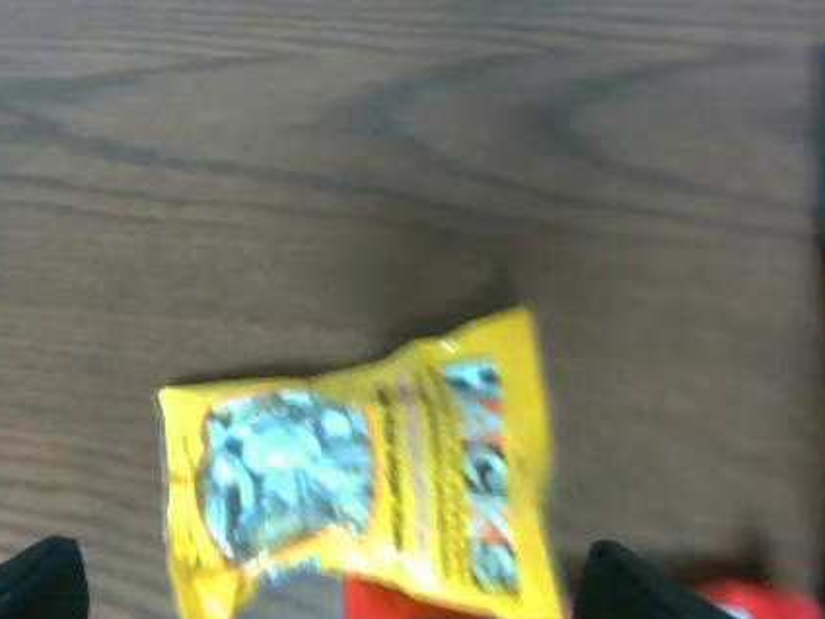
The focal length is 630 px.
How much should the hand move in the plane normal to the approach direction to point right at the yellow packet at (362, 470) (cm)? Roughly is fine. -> right by 1, down by 7
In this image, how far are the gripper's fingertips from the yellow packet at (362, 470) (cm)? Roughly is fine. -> 14
